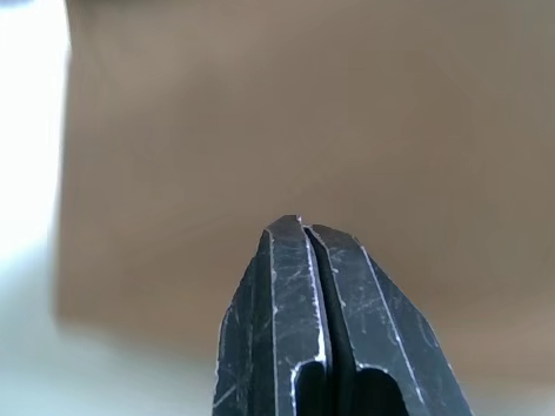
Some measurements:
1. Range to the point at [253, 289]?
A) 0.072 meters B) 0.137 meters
A
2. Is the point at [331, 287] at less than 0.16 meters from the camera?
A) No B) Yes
B
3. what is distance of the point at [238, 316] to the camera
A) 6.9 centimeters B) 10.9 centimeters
A
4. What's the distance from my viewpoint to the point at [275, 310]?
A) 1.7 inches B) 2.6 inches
B
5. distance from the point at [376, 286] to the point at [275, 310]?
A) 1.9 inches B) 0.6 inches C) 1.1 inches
B
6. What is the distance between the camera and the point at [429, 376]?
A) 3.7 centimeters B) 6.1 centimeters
B
